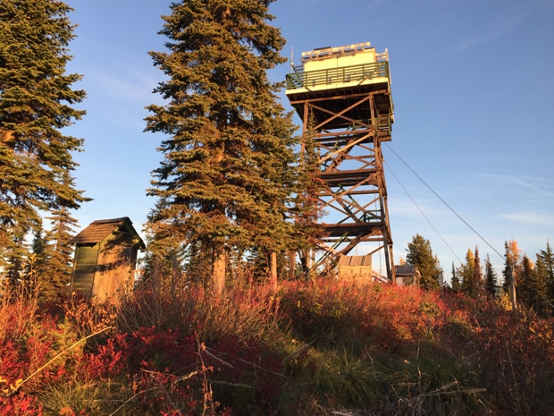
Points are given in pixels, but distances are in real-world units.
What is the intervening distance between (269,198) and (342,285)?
5523 millimetres

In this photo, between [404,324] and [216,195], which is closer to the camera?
[404,324]

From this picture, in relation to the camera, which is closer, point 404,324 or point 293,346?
point 293,346

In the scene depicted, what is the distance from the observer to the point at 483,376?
4.68 metres

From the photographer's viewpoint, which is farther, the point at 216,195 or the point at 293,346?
the point at 216,195

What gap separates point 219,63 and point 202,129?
2680 mm

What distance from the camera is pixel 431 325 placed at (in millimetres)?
7602

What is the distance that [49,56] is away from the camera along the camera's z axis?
45.3 ft

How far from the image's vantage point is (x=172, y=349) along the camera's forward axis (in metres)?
4.18

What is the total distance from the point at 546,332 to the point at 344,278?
7076 millimetres

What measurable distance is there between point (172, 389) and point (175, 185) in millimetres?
10856

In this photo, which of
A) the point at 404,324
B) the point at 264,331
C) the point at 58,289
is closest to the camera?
the point at 264,331

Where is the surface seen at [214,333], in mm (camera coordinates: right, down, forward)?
(-853, 1695, 5289)

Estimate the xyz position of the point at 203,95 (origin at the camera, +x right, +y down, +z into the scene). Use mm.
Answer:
(-2552, -3898, 13516)

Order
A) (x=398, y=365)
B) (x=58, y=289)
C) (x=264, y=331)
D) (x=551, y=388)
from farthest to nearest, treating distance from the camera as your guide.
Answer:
(x=58, y=289), (x=264, y=331), (x=398, y=365), (x=551, y=388)

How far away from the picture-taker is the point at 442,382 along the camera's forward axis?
467 cm

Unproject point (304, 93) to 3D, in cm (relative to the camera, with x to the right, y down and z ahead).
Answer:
(170, -714, 2438)

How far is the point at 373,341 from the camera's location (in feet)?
23.8

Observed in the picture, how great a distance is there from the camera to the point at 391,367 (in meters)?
5.68

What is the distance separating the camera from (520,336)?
16.2ft

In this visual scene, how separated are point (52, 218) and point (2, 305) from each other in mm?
26656

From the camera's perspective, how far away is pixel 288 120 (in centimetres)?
1825

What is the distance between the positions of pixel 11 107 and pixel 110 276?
292 inches
